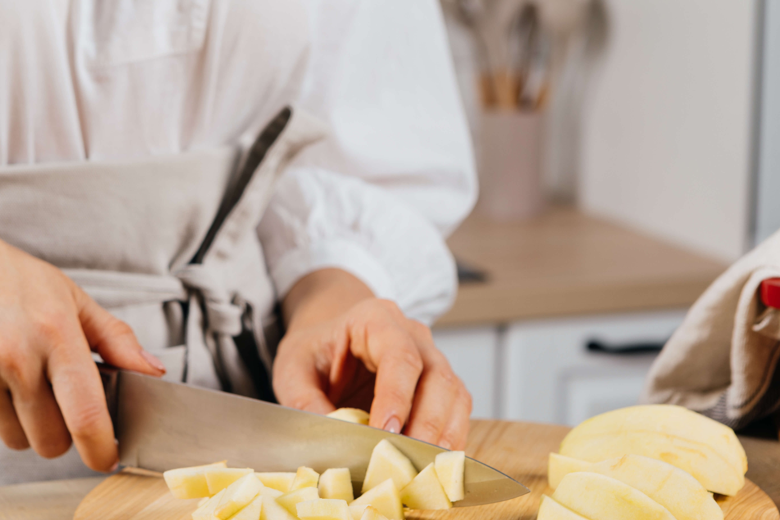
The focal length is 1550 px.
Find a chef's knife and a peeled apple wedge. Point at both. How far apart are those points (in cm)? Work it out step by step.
Chef's knife: at (259, 437), depth ≈ 72.7 cm
Peeled apple wedge: at (664, 443), depth ≈ 68.9 cm
Offset in the image plane ≈ 18.0 cm
Depth offset = 72.7 − 68.9 = 3.8 cm
Total distance = √(offset in the image plane² + depth offset²) = √(18.0² + 3.8²) = 18.4 cm
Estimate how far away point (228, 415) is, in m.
0.728
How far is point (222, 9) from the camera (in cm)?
79.9
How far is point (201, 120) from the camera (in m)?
0.834
